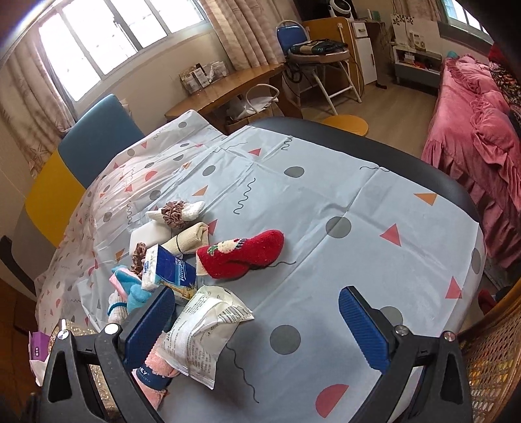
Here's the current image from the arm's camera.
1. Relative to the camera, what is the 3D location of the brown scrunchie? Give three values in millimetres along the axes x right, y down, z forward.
[-123, -23, 285]
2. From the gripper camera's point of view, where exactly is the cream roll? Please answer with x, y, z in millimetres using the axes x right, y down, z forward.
[-91, 19, 261]
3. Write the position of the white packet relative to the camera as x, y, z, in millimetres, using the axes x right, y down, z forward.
[-45, 98, 170]
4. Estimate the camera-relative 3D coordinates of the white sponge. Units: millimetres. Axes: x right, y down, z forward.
[-198, 14, 326]
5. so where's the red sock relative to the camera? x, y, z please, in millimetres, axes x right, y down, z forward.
[-16, 26, 213]
